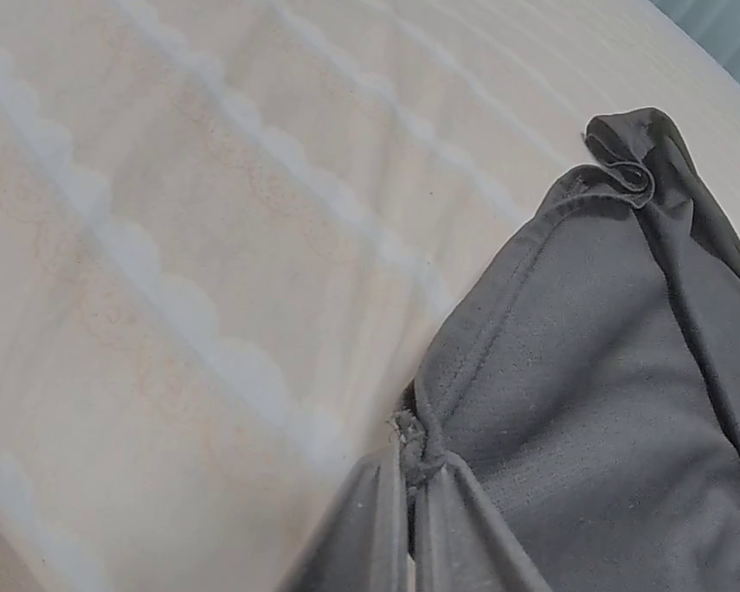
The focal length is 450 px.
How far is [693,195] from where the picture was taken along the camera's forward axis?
0.252 meters

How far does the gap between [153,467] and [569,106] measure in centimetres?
34.1

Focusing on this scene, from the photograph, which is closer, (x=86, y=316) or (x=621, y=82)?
(x=86, y=316)

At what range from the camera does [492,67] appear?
286 millimetres

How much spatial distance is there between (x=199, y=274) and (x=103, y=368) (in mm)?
42

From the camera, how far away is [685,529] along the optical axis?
0.490ft

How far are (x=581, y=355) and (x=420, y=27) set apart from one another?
243 mm

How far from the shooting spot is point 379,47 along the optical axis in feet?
0.803

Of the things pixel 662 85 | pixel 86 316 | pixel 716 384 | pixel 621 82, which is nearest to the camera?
pixel 86 316

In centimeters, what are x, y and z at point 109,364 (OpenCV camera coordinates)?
(-7.7, 2.2, 12.4)

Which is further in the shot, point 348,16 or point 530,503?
point 348,16

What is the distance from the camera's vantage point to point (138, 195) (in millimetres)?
149

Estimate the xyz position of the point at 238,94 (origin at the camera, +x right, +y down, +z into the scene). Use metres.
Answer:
(-0.061, -0.089, 0.186)

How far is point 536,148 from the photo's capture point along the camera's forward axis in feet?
0.831

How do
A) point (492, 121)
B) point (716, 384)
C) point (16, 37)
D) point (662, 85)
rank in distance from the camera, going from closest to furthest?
point (16, 37) < point (716, 384) < point (492, 121) < point (662, 85)

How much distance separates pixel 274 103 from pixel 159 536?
0.173m

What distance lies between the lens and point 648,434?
0.542ft

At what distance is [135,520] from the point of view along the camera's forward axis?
0.110 metres

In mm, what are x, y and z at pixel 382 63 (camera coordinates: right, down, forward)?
(6, -133, 237)

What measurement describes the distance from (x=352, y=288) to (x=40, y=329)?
103mm

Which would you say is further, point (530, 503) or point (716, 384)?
point (716, 384)

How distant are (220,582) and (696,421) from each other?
206mm

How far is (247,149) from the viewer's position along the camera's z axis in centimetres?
17.4
